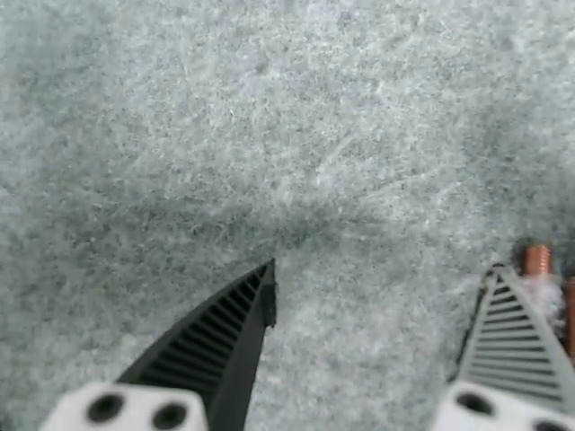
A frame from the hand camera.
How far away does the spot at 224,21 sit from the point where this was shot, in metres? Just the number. 0.187
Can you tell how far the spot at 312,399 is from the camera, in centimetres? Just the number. 15.9
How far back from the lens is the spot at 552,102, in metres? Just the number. 0.179
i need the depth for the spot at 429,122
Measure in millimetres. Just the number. 178
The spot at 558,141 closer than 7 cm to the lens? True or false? False.
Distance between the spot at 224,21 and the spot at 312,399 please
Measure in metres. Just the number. 0.168
